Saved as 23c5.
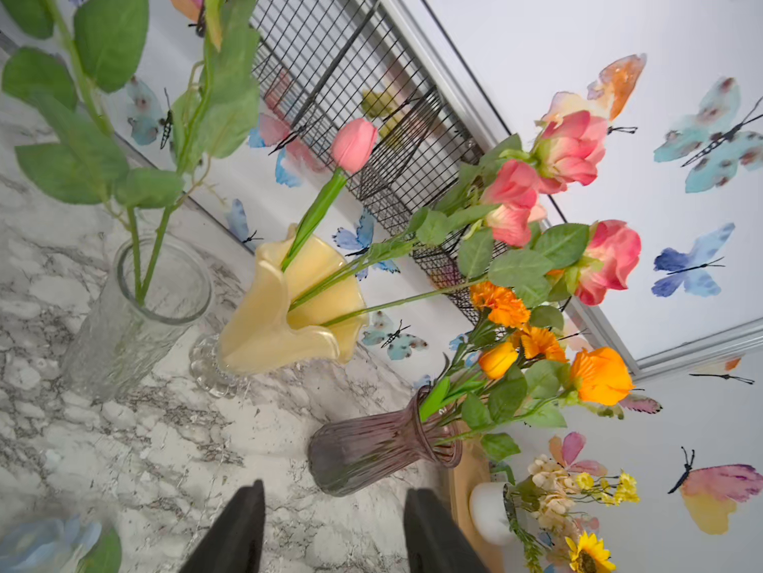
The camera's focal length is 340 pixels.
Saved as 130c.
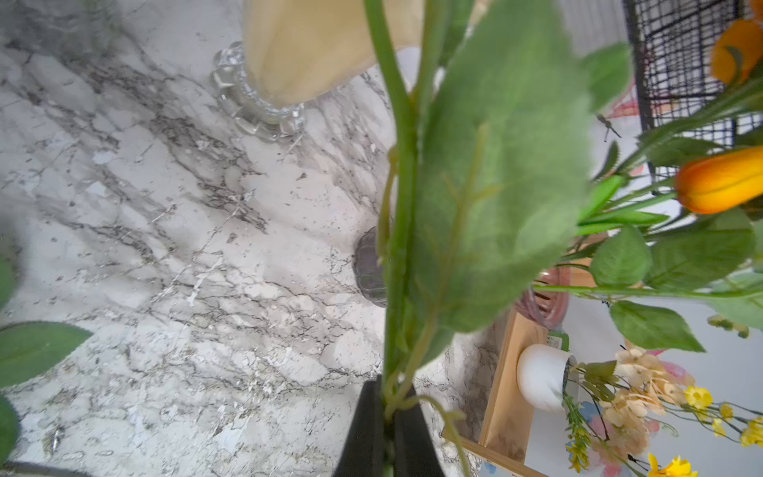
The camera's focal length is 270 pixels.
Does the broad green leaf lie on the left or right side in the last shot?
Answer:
Right.
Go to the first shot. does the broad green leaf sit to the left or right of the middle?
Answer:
Left.
